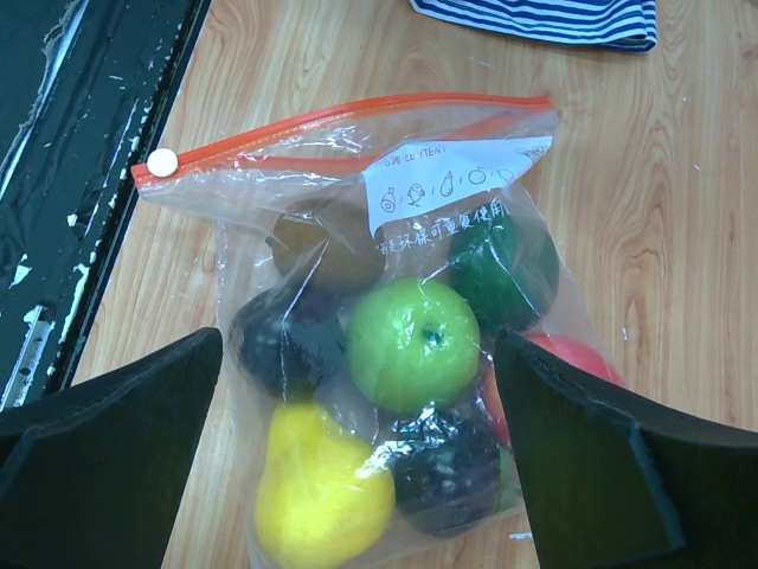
If the red apple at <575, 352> is nudged a bit to the left in the camera view, does the horizontal gap between it and the fruit at <411, 331> shrink?
yes

Which side of the fruit at <411, 331> is the red apple not on, right or left?
left

